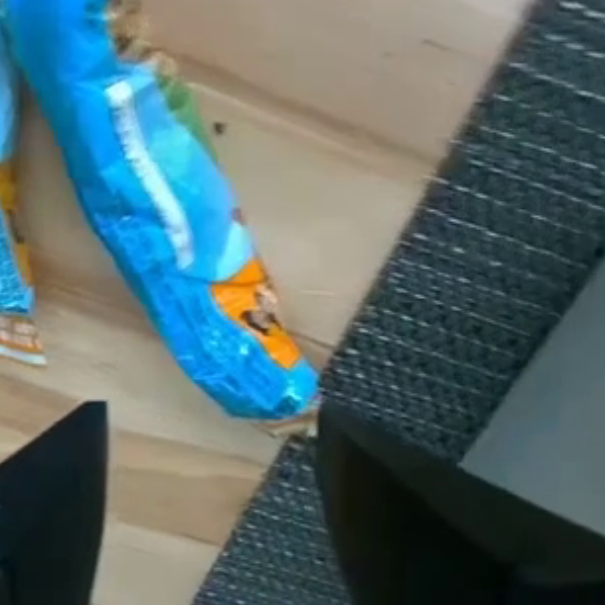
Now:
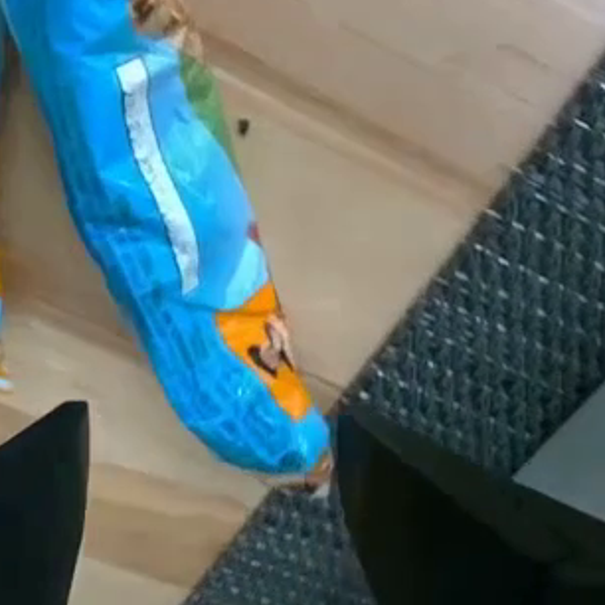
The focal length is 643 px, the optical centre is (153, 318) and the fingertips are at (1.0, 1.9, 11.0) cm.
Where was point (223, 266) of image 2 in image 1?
[213, 244]
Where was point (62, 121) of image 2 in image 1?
[68, 134]
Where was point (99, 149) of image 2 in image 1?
[98, 153]
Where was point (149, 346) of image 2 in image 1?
[154, 314]
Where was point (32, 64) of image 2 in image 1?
[40, 93]
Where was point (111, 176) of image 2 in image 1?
[110, 174]
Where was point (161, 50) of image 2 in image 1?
[140, 72]
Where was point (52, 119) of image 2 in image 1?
[60, 134]
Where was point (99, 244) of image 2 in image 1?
[107, 232]
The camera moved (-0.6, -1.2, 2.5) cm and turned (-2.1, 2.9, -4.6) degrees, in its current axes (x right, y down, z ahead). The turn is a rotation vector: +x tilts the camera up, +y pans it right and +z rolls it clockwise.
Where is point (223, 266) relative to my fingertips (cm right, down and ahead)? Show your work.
Same point in image 1: (213, 244)
Lens distortion: small
Corrected for the turn = (213, 244) rotated by (2.1, -2.9, 4.6) degrees = (187, 224)
Shift in y = 224 - 266 = -42 px
Pixels from centre = 224 - 318 = -94 px
Depth = (focal length · move down - pixels from centre · move ahead) / shift = (643 · (-1.2) - (-94) · 2.5) / (-42) = (-771.6 - (-235)) / (-42) = -536.6 / (-42) = 12.8 cm
Right of the camera = (x - centre x) · depth / focal length = (223 - 153) · 12.8 / 643 = 1.4 cm
Down from the camera = (y - centre y) · depth / focal length = (266 - 318) · 12.8 / 643 = -1.0 cm
From the fingertips = (right, down, depth) - fingertips = (1.4, -1.0, 12.8) - (1.0, 1.9, 11.0) = (0.4, -2.9, 1.8) cm
Is that point where the fingertips would close? no
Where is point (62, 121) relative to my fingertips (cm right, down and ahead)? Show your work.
Same point in image 1: (68, 134)
Lens distortion: small
Corrected for the turn = (68, 134) rotated by (2.1, -2.9, 4.6) degrees = (50, 99)
Shift in y = 99 - 121 = -22 px
Pixels from centre = 99 - 318 = -219 px
Depth = (focal length · move down - pixels from centre · move ahead) / shift = (643 · (-1.2) - (-219) · 2.5) / (-22) = (-771.6 - (-547.5)) / (-22) = -224.1 / (-22) = 10.2 cm
Right of the camera = (x - centre x) · depth / focal length = (62 - 153) · 10.2 / 643 = -1.4 cm
Down from the camera = (y - centre y) · depth / focal length = (121 - 318) · 10.2 / 643 = -3.1 cm
From the fingertips = (right, down, depth) - fingertips = (-1.4, -3.1, 10.2) - (1.0, 1.9, 11.0) = (-2.4, -5.0, -0.8) cm
Is that point where the fingertips would close? no
